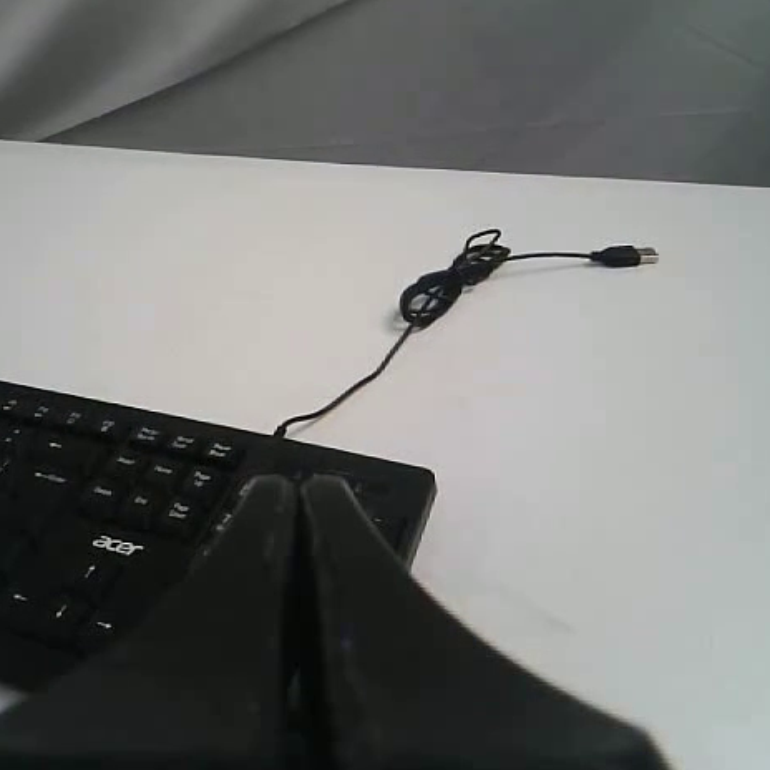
Prompt: In this picture, the keyboard @ (7,485) is left of the gripper or right?
Response: Left.

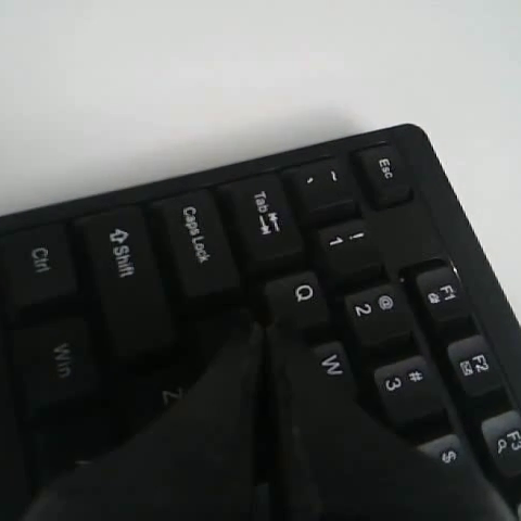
Prompt: In this picture, the keyboard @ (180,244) is left of the gripper or right?
Response: Left.

